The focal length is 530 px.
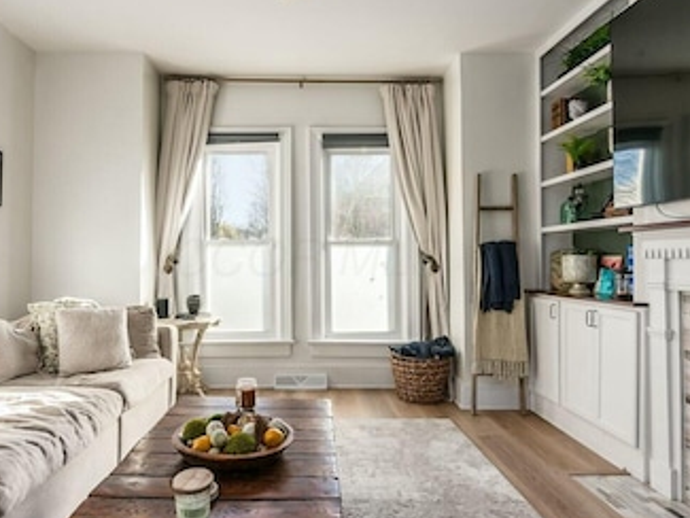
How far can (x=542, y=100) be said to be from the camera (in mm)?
4263

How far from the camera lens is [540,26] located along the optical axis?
386cm

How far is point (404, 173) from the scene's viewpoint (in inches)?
186

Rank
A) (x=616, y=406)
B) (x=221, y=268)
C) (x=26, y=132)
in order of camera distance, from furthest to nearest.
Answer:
(x=221, y=268), (x=26, y=132), (x=616, y=406)

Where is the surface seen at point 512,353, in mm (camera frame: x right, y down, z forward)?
(1259, 722, 4182)

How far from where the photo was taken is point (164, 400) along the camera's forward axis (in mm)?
3553

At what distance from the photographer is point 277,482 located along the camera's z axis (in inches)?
68.7

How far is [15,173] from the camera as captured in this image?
382cm

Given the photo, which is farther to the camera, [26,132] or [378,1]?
[26,132]

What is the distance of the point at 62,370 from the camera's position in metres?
3.06

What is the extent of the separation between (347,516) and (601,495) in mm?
1298

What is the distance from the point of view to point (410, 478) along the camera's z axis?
287 cm

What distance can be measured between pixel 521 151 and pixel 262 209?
2.24 metres

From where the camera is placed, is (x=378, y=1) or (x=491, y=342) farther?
(x=491, y=342)

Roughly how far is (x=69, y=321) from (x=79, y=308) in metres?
0.17

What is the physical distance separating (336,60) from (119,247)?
232cm

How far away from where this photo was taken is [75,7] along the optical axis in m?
3.32

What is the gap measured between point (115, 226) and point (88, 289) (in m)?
0.55

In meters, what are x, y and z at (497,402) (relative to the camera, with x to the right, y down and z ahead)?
(1.18, 1.13, 4.31)

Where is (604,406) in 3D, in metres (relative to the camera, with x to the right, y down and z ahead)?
(1.49, 0.86, 3.22)

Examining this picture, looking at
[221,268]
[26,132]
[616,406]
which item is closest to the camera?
[616,406]

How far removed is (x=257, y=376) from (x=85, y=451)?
2415 millimetres

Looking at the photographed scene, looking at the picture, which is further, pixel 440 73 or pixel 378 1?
pixel 440 73
